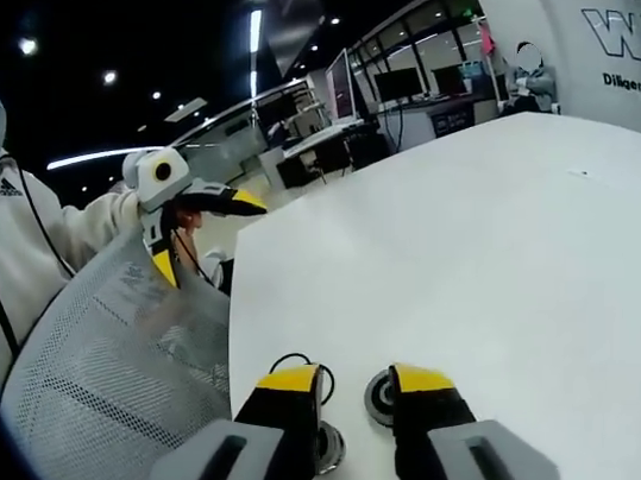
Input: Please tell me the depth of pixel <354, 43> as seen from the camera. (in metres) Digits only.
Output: 3.679
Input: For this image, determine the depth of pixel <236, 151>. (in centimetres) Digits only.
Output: 469.4
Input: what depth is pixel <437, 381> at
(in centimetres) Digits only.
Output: 7.7
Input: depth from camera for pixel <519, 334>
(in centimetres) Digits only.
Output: 13.2
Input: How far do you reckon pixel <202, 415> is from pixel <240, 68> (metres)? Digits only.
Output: 4.845
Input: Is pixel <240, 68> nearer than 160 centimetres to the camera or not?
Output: no
